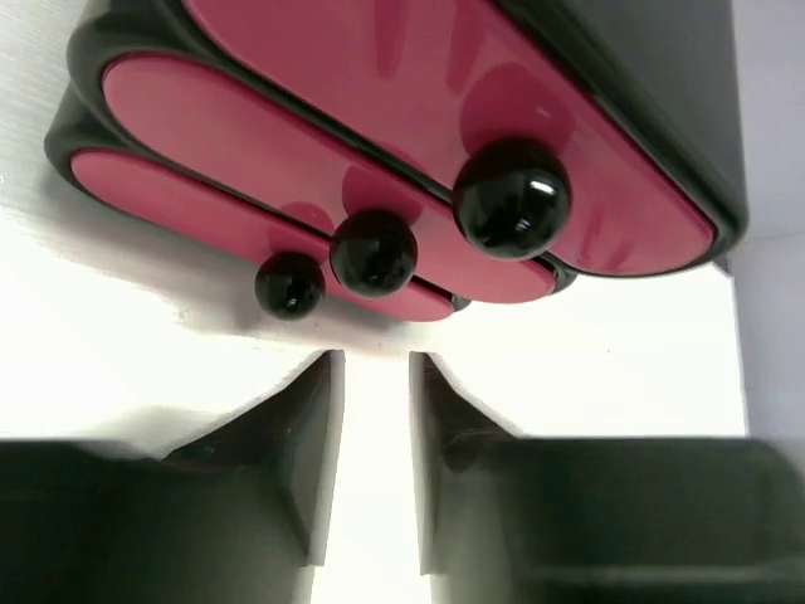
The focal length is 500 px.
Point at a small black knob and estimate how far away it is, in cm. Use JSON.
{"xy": [512, 189], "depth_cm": 11.8}
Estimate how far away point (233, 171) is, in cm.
15.5
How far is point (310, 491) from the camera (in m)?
0.098
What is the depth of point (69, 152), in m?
0.160
